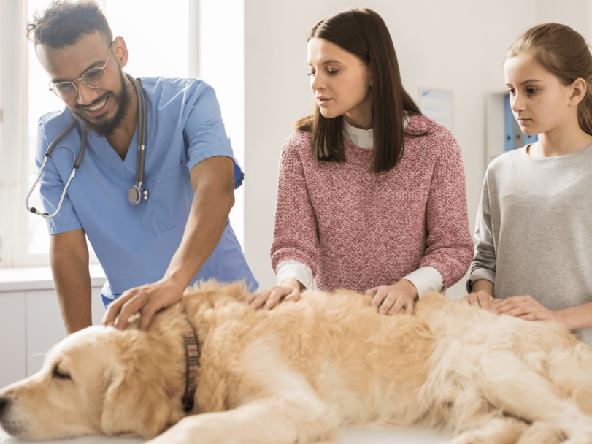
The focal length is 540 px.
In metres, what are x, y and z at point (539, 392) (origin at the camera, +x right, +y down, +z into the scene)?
(0.44, 0.31, 0.96)

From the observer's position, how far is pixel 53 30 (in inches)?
56.0

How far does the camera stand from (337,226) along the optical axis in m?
1.59

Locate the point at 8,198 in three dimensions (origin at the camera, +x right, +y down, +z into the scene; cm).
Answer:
(-175, -14, 329)

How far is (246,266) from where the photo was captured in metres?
1.82

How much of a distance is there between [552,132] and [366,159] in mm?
534

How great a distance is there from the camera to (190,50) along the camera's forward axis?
143 inches

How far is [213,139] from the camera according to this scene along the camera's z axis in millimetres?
1615

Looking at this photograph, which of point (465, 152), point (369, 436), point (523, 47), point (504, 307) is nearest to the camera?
point (369, 436)

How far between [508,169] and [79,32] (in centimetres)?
129

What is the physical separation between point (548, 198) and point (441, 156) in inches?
12.4

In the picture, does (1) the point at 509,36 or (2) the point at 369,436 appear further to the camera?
(1) the point at 509,36

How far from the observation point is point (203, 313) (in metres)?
1.14

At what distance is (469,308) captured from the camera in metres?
1.24

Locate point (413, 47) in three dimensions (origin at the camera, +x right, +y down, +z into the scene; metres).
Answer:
(0.87, -1.28, 3.94)

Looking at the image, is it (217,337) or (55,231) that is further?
(55,231)

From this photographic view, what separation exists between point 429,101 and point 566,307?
285cm

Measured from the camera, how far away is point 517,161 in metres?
1.62

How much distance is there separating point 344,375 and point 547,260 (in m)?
0.73

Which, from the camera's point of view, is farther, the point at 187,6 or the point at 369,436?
the point at 187,6

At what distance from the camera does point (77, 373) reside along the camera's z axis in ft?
3.25

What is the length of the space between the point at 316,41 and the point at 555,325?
3.12 ft

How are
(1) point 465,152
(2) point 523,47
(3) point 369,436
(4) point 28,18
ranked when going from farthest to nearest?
(1) point 465,152, (4) point 28,18, (2) point 523,47, (3) point 369,436
